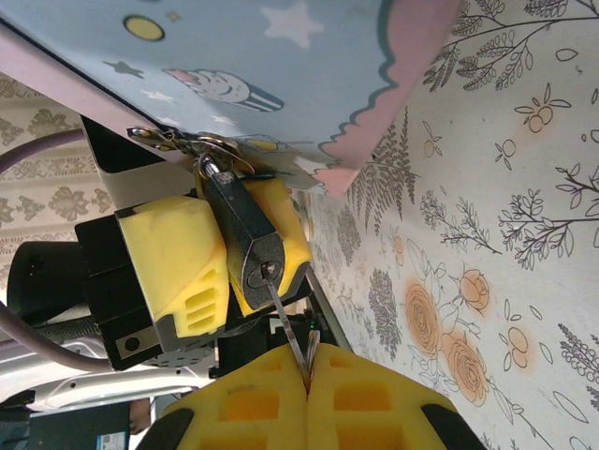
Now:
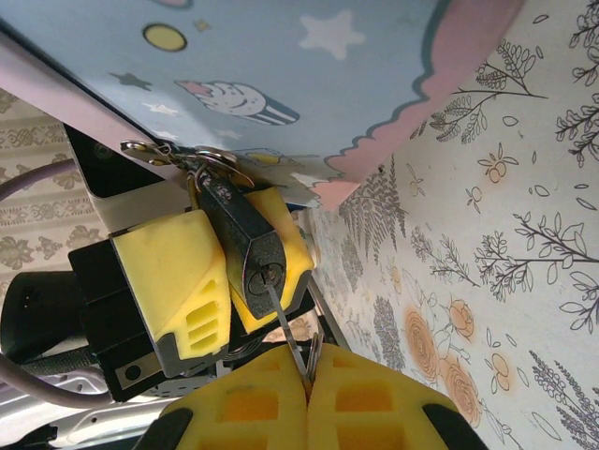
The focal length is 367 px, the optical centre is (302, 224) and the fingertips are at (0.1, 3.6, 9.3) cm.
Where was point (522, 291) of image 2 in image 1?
[557, 256]
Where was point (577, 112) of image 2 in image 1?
out of view
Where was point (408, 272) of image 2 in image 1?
[414, 241]
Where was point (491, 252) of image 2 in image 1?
[521, 214]
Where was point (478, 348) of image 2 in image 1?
[492, 322]
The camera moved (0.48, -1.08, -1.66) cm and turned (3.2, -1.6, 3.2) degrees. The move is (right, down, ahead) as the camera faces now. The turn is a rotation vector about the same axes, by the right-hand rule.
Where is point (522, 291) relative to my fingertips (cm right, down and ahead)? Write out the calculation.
Same point in image 1: (557, 256)
Lens distortion: small
Corrected for the turn = (557, 256) rotated by (-3.2, 1.6, -3.2) degrees = (576, 263)
Parallax in x = 576 − 522 = 54 px
Pixels from centre = 576 − 302 = 274 px
Depth = (focal length × move right − pixels from centre × move ahead) ÷ parallax = (367 × 0.48 − 274 × (-1.66)) ÷ 54 = (176.16 − (-454.84)) ÷ 54 = 631 ÷ 54 = 11.7 cm
Right of the camera = (x − centre x) × depth ÷ focal length = (522 − 302) × 11.7 ÷ 367 = 7.0 cm
Down from the camera = (y − centre y) × depth ÷ focal length = (291 − 224) × 11.7 ÷ 367 = 2.1 cm
Offset = (right, down, depth) − fingertips = (7.0, 2.1, 11.7) − (0.1, 3.6, 9.3) = (6.9, -1.5, 2.4) cm
Between the fingers? no
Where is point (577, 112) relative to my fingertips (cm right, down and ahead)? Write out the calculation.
Same point in image 1: out of view, so can't triangulate
Estimated depth ≈ 8.8 cm
Right of the camera = (x − centre x) × depth ÷ focal length = (577 − 302) × 8.8 ÷ 367 = 6.6 cm
Down from the camera = (y − centre y) × depth ÷ focal length = (112 − 224) × 8.8 ÷ 367 = -2.7 cm
Offset = (right, down, depth) − fingertips = (6.6, -2.7, 8.8) − (0.1, 3.6, 9.3) = (6.5, -6.3, -0.5) cm
Between the fingers? no
